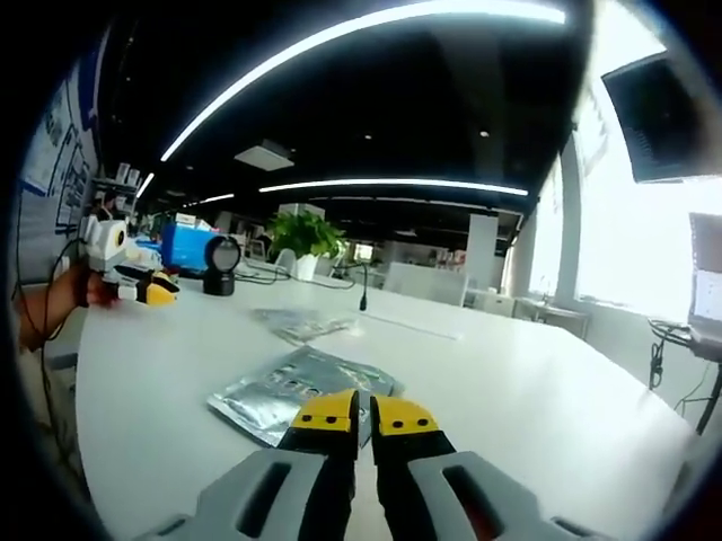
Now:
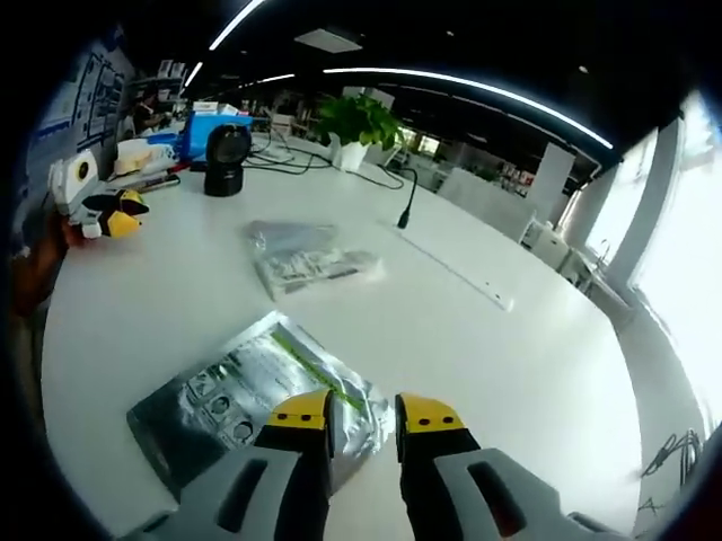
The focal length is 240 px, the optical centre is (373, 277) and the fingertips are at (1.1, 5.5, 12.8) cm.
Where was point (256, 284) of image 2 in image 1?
[279, 339]
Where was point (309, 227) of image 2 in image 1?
[300, 310]
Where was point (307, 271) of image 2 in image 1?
[312, 330]
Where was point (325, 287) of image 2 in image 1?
[326, 341]
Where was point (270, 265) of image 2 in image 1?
[285, 328]
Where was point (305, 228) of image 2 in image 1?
[298, 311]
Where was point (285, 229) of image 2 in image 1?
[283, 312]
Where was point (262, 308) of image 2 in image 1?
[290, 348]
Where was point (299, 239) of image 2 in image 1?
[296, 317]
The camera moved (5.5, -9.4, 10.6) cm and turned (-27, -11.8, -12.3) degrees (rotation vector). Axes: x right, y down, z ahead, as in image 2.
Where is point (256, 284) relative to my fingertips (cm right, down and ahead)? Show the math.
Same point in image 1: (279, 339)
Lens distortion: small
Corrected for the turn = (279, 339) rotated by (27, 11.8, 12.3) degrees = (334, 209)
Shift in x = 334 - 256 = 78 px
Pixels from centre = 334 - 373 = -39 px
Depth = (focal length * move right - pixels from centre * move ahead) / shift = (240 * 5.5 - (-39) * 10.6) / 78 = (1320 - (-413.4)) / 78 = 1733.4 / 78 = 22.2 cm
Right of the camera ≈ -11.9 cm
Down from the camera ≈ 0.7 cm
From the fingertips = (right, down, depth) - fingertips = (-11.9, 0.7, 22.2) - (1.1, 5.5, 12.8) = (-13.0, -4.8, 9.4) cm
Would closing now pinch that exact spot? no
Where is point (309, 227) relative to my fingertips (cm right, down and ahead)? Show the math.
Same point in image 1: (300, 310)
Lens distortion: small
Corrected for the turn = (300, 310) rotated by (27, 11.8, 12.3) degrees = (356, 183)
Shift in x = 356 - 309 = 47 px
Pixels from centre = 356 - 373 = -17 px
Depth = (focal length * move right - pixels from centre * move ahead) / shift = (240 * 5.5 - (-17) * 10.6) / 47 = (1320 - (-180.2)) / 47 = 1500.2 / 47 = 31.9 cm
Right of the camera ≈ -8.9 cm
Down from the camera ≈ -7.1 cm
From the fingertips = (right, down, depth) - fingertips = (-8.9, -7.1, 31.9) - (1.1, 5.5, 12.8) = (-10.0, -12.6, 19.1) cm
Would closing now pinch that exact spot? no
